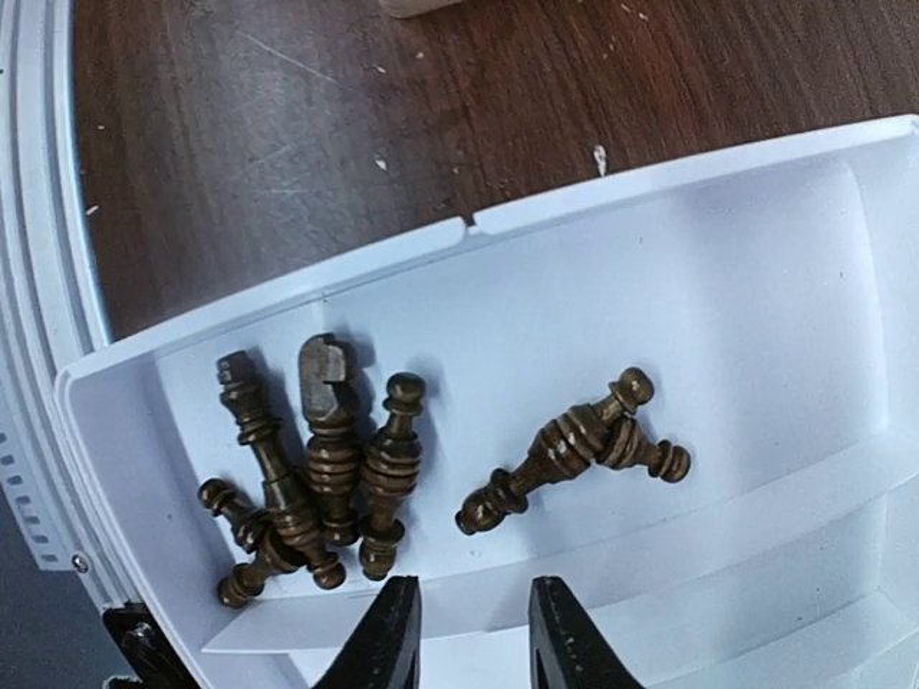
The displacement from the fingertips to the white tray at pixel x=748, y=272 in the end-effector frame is eight centimetres right, five centimetres up and six centimetres forward.
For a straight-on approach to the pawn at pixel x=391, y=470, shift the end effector two centimetres left and zero centimetres up.
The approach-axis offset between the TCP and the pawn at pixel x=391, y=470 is four centimetres.
